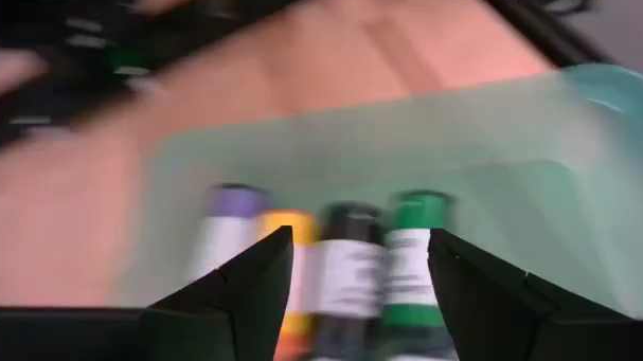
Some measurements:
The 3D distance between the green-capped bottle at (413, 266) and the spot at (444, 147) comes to 3.8 inches.
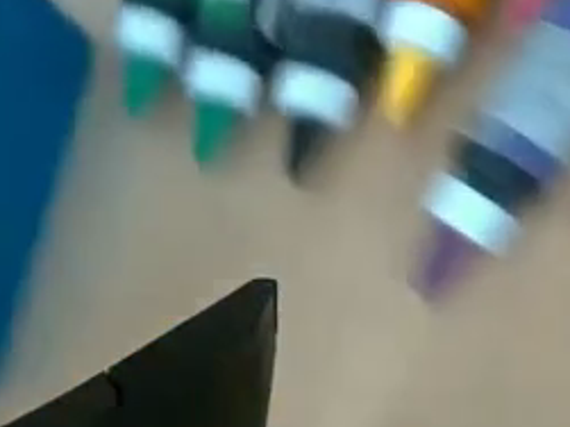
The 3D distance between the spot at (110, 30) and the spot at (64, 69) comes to 1.2 inches.
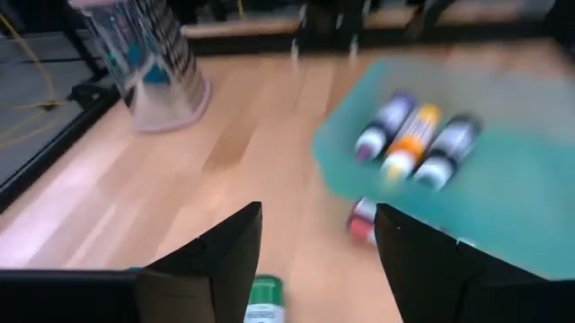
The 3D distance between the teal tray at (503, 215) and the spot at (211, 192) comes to 11.9 inches.
